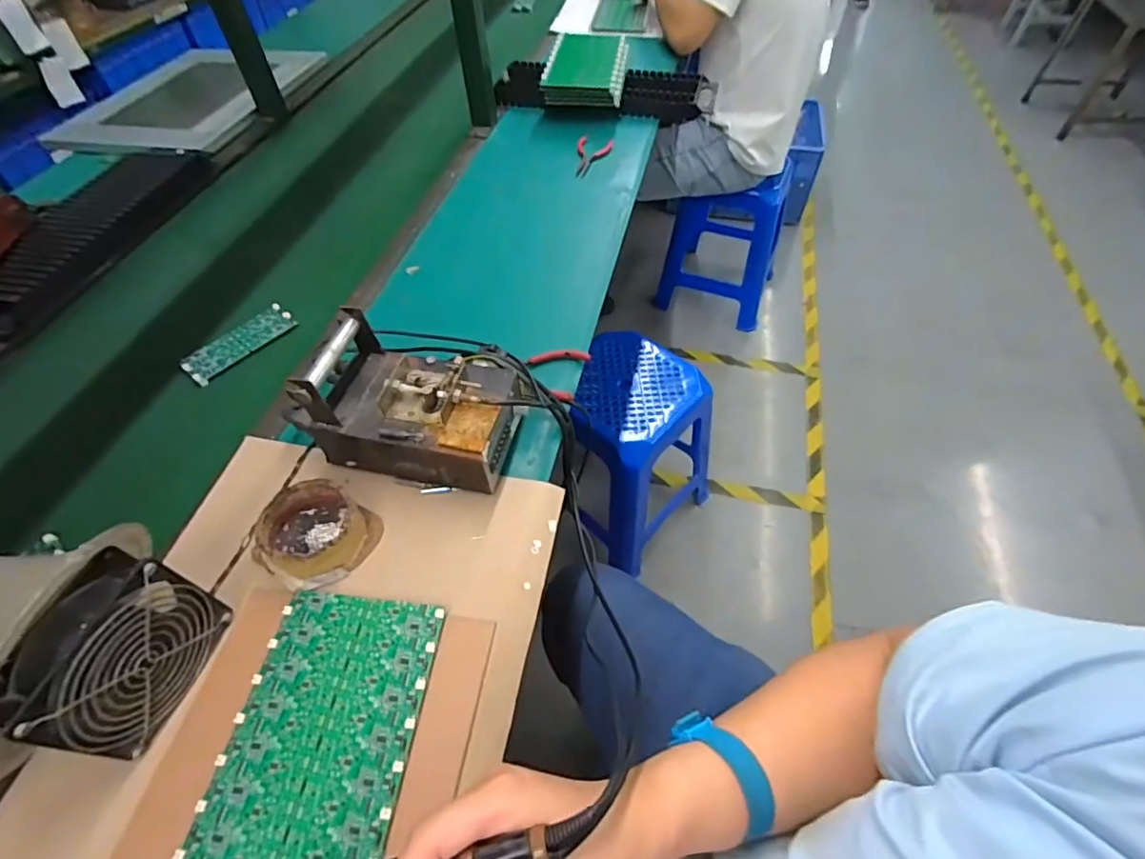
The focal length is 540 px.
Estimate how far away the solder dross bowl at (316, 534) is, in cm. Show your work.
Edge pixels: (347, 493), (277, 578)
Real span across the view: about 10.2 cm
Span in pixels = sqrt((347 - 277)^2 + (578 - 493)^2) = 110 px
Depth = focal length * real span / span in pixels = 540 * 10.2 / 110 = 50.1 cm
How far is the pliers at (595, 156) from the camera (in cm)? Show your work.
Edge pixels: (583, 135), (583, 175)
Real span across the view: about 7.0 cm
Span in pixels = 175 - 135 = 40 px
Depth = focal length * real span / span in pixels = 540 * 7.0 / 40 = 94.5 cm
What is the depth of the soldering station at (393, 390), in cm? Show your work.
Edge pixels: (287, 379), (504, 465)
Real span across the view: about 23.3 cm
Span in pixels = sqrt((504 - 287)^2 + (465 - 379)^2) = 233 px
Depth = focal length * real span / span in pixels = 540 * 23.3 / 233 = 54.0 cm
